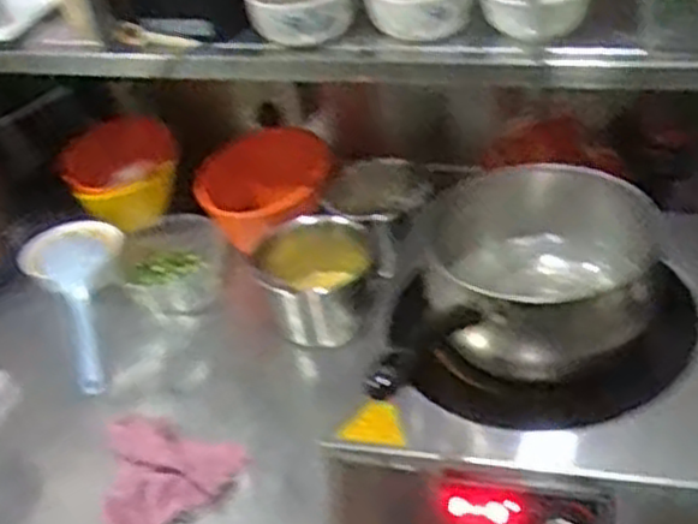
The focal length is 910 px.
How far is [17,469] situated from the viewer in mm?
979

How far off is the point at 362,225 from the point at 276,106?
239 millimetres

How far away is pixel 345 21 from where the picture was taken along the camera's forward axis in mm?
938

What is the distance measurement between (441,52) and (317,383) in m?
0.374

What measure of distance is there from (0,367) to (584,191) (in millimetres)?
629

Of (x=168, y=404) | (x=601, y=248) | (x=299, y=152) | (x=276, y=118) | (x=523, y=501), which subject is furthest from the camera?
(x=276, y=118)

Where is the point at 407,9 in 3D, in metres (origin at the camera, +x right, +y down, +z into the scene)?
(0.058, -0.250, 0.899)

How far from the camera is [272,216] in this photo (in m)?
1.103

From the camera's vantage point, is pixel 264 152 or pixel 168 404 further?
pixel 264 152

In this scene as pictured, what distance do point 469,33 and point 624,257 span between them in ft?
0.959

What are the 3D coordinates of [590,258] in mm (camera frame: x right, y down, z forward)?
(218, -3, 806)

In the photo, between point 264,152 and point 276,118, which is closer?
point 264,152

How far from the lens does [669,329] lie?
2.554 ft

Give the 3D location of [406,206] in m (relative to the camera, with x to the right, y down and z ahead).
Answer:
(0.066, -0.063, 1.031)

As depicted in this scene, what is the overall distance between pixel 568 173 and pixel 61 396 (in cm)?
58.4

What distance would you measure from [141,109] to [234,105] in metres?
0.161

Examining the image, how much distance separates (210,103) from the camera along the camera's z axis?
1.265 m

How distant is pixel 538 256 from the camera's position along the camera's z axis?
81.8cm

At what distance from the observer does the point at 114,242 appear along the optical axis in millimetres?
1152

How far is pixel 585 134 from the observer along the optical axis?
103.4 cm

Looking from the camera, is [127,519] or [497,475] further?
[127,519]

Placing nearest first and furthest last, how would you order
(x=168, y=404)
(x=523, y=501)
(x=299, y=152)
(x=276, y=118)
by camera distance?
1. (x=523, y=501)
2. (x=168, y=404)
3. (x=299, y=152)
4. (x=276, y=118)

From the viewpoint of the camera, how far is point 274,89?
1149 mm
